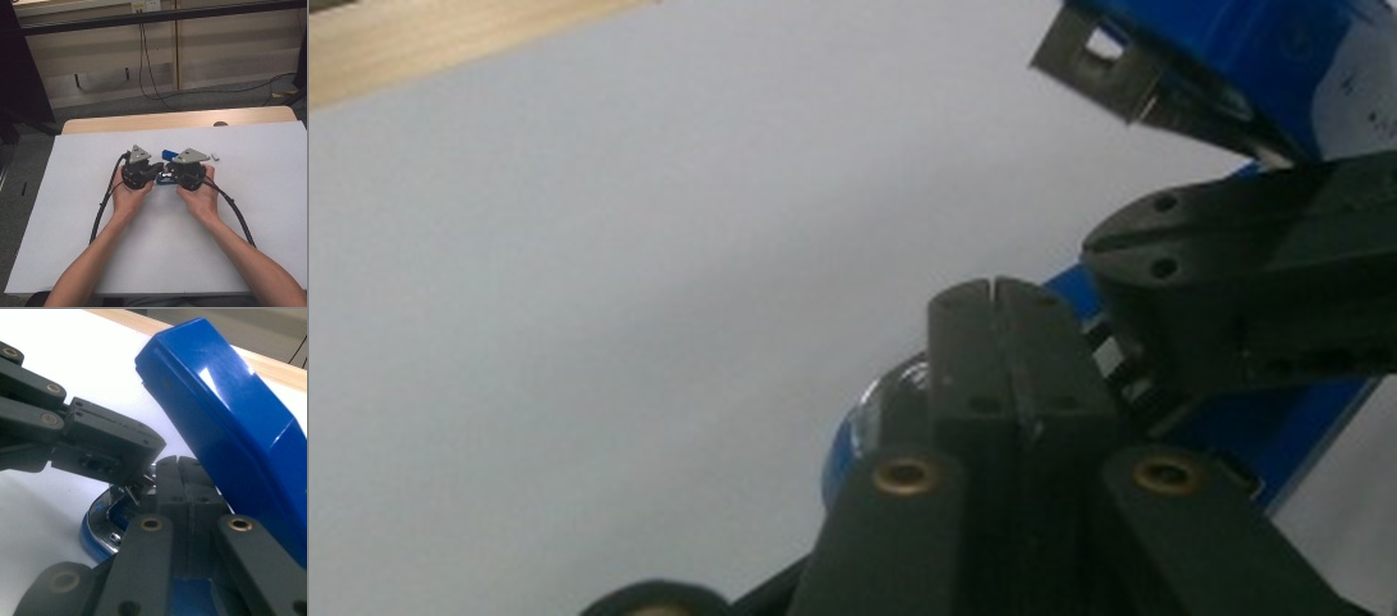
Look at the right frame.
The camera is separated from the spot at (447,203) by 7.3 inches.
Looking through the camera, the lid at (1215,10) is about 3.1 inches away.
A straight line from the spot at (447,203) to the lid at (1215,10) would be 6.6 inches long.
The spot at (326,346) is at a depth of 6.2 inches.
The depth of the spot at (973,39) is 9.1 inches.
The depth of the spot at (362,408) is 5.9 inches.
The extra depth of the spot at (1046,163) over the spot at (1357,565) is 2.7 inches.
